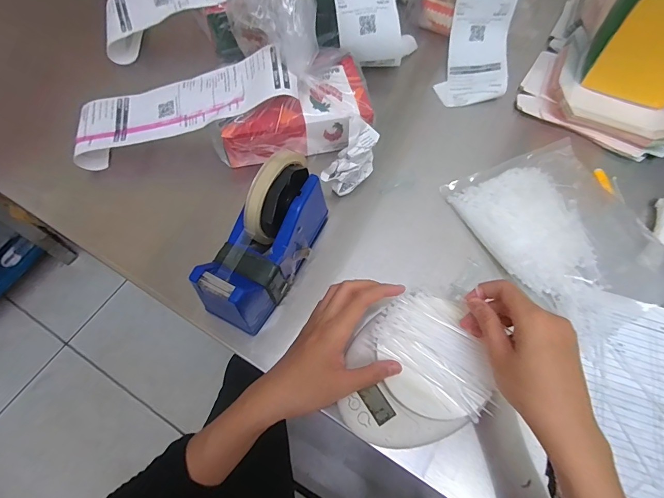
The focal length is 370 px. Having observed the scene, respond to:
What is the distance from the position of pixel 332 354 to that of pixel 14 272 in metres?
1.264

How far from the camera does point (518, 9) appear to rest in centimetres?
52.2

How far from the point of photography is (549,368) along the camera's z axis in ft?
0.848

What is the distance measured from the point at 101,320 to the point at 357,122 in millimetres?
1155

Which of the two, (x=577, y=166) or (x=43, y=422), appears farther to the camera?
(x=43, y=422)

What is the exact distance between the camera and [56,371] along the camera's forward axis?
43.26 inches

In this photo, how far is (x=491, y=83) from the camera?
514 millimetres

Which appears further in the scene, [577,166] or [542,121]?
[542,121]

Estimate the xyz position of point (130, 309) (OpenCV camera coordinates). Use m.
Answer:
(-0.650, 0.195, 1.191)

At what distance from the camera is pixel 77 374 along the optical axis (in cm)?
108.7

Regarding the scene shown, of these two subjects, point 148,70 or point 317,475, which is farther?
point 317,475

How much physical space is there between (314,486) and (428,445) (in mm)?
833

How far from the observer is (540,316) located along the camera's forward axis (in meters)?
0.273

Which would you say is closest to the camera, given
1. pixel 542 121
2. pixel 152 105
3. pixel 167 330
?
pixel 152 105

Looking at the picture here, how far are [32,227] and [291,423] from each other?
934 mm

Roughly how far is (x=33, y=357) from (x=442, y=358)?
128.1cm

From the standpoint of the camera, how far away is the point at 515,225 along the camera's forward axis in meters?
0.413

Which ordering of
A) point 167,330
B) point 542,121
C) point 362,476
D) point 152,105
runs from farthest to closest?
point 167,330 → point 362,476 → point 542,121 → point 152,105

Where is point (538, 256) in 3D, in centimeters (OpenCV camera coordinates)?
(22.2, 0.8, 39.9)

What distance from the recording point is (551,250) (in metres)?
0.405

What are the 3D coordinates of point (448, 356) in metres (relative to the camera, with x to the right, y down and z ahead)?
(0.103, 0.096, 0.328)

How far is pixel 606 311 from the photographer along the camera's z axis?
382mm

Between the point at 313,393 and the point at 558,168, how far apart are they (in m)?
0.398
